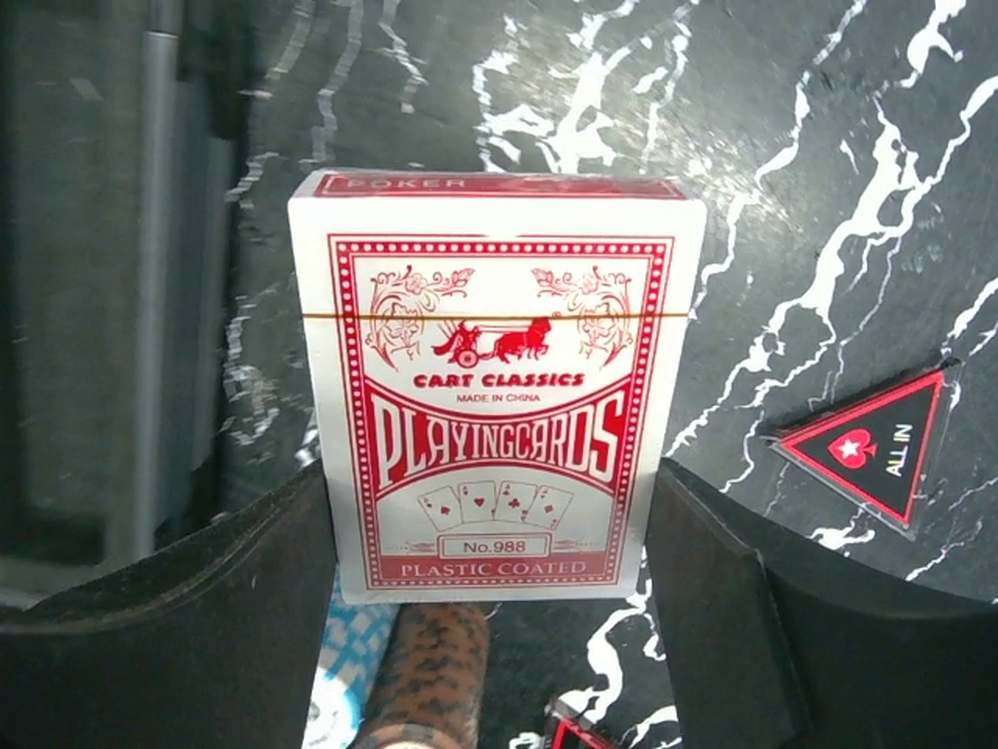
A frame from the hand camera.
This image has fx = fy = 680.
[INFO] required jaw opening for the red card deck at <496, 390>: 0.064 metres
